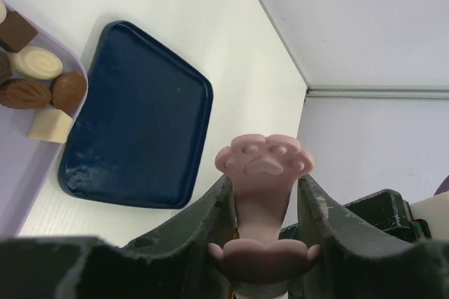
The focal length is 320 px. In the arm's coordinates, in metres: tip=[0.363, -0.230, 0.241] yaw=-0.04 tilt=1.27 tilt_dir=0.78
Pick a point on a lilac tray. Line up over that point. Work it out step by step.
Lilac tray: at (2, 161)
Spot straight below the gripper: (1, 151)
Offset right in the image: about 0.000 m
Offset up in the image: about -0.007 m
Image right, in the arm's axes = (cos(yaw), sin(yaw)) = (cos(-0.04), sin(-0.04)) = (0.999, -0.040)
Image up, in the arm's axes = (-sin(yaw), cos(yaw)) = (0.040, 0.999)
Move = offset right * image right + offset up * image up = 0.000 * (0.999, -0.040) + (-0.007) * (0.040, 0.999) = (0.000, -0.007) m
Target = tip + move = (0.363, -0.230) + (0.000, -0.007) = (0.363, -0.237) m
Length of the move = sqrt(0.000^2 + (-0.007)^2) = 0.007 m
Already lined up (within 0.02 m)? 0.007 < 0.02, so yes
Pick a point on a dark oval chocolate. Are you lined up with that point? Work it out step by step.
Dark oval chocolate: at (21, 94)
Spot straight below the gripper: (1, 151)
Offset right in the image: about 0.008 m
Offset up in the image: about 0.044 m
Image right, in the arm's axes = (cos(yaw), sin(yaw)) = (cos(-0.04), sin(-0.04)) = (0.999, -0.040)
Image up, in the arm's axes = (-sin(yaw), cos(yaw)) = (0.040, 0.999)
Move = offset right * image right + offset up * image up = 0.008 * (0.999, -0.040) + 0.044 * (0.040, 0.999) = (0.010, 0.044) m
Target = tip + move = (0.363, -0.230) + (0.010, 0.044) = (0.373, -0.186) m
Length of the move = sqrt(0.010^2 + 0.044^2) = 0.045 m
Lined up (within 0.02 m)? 0.045 >= 0.02, so no
